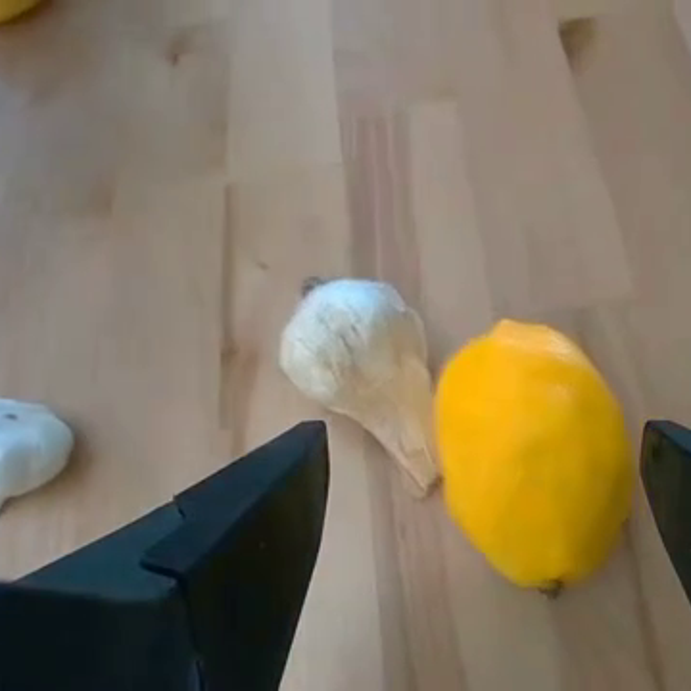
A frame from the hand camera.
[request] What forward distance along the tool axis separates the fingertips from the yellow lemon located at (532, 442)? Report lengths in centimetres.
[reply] 2.7 centimetres
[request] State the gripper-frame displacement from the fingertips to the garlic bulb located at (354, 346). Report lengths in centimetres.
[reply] 3.0 centimetres left, then 0.0 centimetres up, then 5.9 centimetres forward
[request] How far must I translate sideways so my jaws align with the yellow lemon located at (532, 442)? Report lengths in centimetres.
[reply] 1.3 centimetres right
